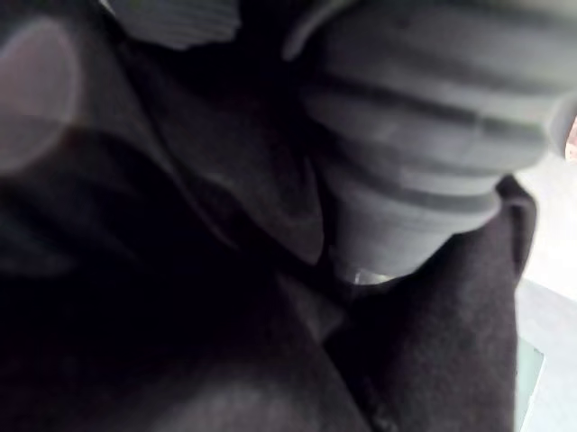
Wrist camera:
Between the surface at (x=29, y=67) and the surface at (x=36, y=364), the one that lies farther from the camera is the surface at (x=29, y=67).
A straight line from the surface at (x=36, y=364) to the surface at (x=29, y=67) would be 7.6 centimetres long.
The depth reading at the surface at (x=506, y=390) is 7.4 centimetres.
